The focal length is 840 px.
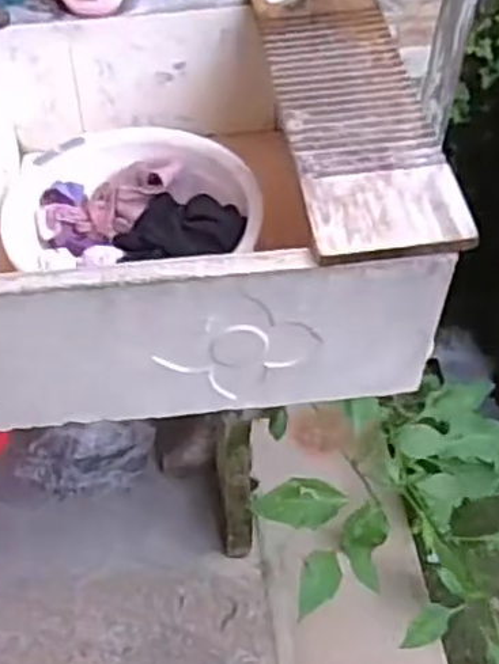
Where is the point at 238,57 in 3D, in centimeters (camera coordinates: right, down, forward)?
(-2.0, -38.8, 127.7)

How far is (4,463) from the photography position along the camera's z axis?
5.384 feet

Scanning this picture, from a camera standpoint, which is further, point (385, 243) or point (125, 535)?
point (125, 535)

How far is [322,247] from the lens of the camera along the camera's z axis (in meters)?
0.89

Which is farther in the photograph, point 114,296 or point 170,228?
point 170,228

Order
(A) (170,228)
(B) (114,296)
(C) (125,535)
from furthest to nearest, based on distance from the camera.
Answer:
(C) (125,535)
(A) (170,228)
(B) (114,296)

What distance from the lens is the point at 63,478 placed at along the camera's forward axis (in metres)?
1.65

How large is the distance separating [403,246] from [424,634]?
1.777 feet

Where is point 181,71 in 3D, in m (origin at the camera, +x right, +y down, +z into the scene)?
(-0.104, -0.376, 1.291)

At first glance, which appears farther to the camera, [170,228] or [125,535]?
[125,535]

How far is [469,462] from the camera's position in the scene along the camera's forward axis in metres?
1.52

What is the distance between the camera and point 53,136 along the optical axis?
134.1cm

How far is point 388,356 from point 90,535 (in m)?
0.80

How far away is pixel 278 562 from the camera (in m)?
1.52

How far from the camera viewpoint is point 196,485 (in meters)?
1.60

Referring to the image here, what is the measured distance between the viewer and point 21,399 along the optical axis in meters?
1.00

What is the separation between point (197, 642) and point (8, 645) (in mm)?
338

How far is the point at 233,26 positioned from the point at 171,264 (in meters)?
0.50

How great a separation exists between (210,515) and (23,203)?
699 mm

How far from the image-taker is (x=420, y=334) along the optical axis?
0.99 m

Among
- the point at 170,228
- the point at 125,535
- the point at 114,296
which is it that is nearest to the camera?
the point at 114,296

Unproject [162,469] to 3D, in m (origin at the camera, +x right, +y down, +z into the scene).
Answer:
(-0.176, 0.278, 1.652)

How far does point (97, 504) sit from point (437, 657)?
689mm
